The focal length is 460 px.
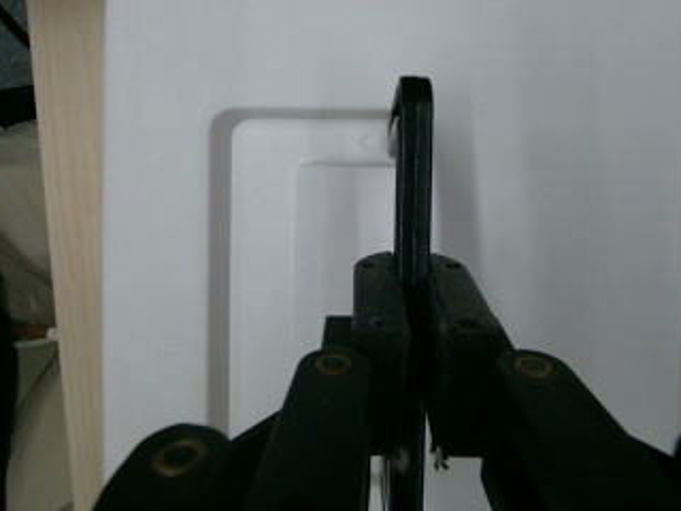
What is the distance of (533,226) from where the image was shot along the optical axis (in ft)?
0.54

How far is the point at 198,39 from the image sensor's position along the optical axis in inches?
7.04

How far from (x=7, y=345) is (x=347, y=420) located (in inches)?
16.81

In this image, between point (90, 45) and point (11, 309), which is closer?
point (90, 45)

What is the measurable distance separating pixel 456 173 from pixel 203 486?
14.0 cm

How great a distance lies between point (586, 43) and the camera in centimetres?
16.1

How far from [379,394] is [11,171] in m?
0.43

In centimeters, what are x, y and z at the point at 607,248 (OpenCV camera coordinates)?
(9.7, -0.3, 16.3)

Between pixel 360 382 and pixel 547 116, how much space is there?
0.14 meters

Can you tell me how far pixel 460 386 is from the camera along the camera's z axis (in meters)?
0.08

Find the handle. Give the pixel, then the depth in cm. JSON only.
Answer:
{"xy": [413, 169], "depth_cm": 9.1}

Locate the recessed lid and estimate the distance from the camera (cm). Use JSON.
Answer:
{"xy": [547, 160], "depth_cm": 16.3}

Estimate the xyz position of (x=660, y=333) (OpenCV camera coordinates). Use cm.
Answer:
(11.7, 2.8, 16.3)

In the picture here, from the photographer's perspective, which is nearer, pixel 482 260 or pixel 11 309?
pixel 482 260

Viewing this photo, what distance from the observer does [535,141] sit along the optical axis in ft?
0.54

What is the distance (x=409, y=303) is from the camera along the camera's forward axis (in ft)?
0.31

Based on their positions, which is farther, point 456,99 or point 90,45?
point 90,45

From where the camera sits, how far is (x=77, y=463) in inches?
12.40

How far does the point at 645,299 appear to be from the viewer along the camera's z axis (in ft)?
0.53
